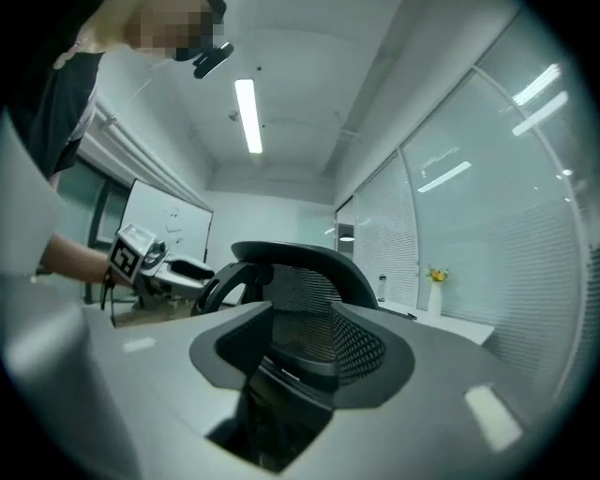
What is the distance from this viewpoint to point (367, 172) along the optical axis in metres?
1.803

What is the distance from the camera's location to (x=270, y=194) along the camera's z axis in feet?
9.899

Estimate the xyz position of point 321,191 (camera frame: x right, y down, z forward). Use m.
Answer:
(0.467, -1.031, 3.149)

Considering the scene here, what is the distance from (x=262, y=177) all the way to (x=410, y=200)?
2946 millimetres

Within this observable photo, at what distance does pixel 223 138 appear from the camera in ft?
7.506

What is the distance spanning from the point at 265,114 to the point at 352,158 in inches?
65.32

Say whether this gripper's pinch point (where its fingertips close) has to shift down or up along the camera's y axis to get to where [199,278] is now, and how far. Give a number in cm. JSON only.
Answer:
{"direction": "down", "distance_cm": 3.7}

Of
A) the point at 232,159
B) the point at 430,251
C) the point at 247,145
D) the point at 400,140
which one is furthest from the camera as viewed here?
the point at 232,159

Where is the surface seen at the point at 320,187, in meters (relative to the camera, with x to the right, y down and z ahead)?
(0.450, -1.128, 3.170)

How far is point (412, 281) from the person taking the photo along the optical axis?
0.950 meters

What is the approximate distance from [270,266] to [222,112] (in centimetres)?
290.3

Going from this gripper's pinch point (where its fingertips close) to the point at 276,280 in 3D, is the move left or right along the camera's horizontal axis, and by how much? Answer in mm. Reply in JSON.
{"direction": "left", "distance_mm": 29}

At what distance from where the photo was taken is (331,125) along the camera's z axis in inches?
77.97

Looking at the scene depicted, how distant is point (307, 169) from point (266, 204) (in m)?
1.330

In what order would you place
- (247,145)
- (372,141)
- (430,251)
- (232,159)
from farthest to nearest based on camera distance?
(232,159)
(247,145)
(372,141)
(430,251)

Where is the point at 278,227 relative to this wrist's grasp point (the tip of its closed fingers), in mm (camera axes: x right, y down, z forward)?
(-443, -243, 2782)

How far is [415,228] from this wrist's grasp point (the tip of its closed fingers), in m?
1.319

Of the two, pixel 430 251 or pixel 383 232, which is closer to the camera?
pixel 430 251

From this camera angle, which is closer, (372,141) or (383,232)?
(383,232)

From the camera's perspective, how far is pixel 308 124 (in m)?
1.973

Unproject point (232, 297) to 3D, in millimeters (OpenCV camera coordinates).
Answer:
(-1405, 1252, 2600)

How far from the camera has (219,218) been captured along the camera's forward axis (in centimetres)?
282.5

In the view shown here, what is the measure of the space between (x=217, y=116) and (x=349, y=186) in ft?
8.631

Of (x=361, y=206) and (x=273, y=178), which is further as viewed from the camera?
(x=273, y=178)

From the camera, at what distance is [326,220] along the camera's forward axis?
3.001m

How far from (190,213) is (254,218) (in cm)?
136.0

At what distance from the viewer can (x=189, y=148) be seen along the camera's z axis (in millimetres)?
2129
